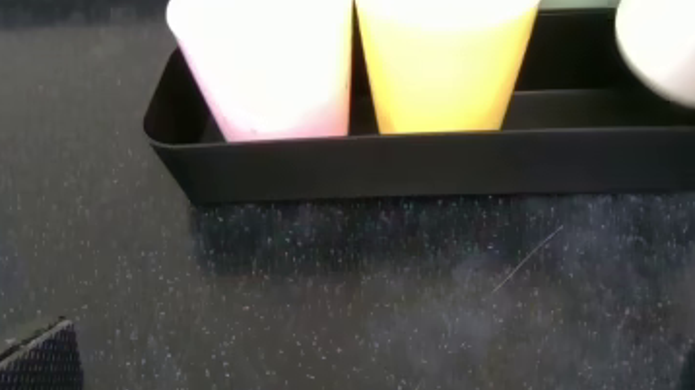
[request] How far back from the lens is the pale pink cup at (259,55)?
[reply] Approx. 23.6cm
[request] What's the additional depth of the black rectangular tray at (457,167) compared with the yellow plastic cup at (447,35)?
[reply] Approx. 3.6cm
[request] Report the depth value at the spot at (165,175).
[reply] Approx. 31.5cm
[request] How far is the spot at (131,152) from where the picture was taken?
[reply] Approx. 32.9cm
